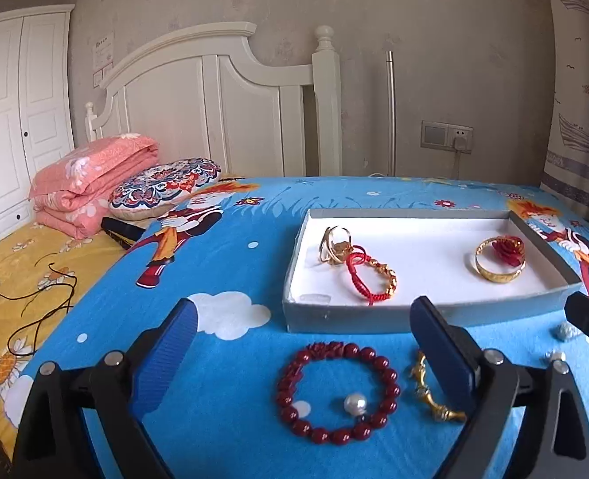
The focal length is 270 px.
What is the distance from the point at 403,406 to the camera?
14.2 centimetres

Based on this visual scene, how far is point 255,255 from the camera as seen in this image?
316 mm

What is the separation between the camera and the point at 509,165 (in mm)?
681

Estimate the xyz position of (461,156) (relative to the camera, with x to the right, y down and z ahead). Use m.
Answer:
(0.545, -0.265, 0.744)

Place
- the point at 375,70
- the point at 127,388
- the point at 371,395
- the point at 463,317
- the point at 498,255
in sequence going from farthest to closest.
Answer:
the point at 375,70, the point at 498,255, the point at 463,317, the point at 371,395, the point at 127,388

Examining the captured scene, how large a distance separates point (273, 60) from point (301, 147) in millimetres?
345

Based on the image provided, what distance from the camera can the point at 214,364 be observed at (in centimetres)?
18.4

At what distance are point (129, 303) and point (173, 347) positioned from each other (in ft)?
0.665

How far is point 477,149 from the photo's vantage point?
2.325ft

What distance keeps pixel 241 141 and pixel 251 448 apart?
38.61 inches

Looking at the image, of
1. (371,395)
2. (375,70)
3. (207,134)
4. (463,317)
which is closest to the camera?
(371,395)

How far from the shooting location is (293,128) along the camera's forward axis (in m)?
0.868

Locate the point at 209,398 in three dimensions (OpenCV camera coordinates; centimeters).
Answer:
(-5.9, 10.9, 15.9)

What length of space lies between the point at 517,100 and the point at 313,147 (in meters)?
0.737

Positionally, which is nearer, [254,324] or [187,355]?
[187,355]

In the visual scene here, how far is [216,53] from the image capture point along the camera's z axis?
818 mm

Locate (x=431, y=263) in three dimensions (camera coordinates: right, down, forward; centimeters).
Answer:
(14.7, 2.7, 26.7)

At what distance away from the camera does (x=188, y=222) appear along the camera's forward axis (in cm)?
40.1

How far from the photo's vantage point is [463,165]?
754mm

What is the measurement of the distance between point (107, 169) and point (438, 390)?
3.806 feet

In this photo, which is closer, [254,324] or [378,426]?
[378,426]

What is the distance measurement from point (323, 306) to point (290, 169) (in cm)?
81.0

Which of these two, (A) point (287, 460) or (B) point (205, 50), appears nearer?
(A) point (287, 460)
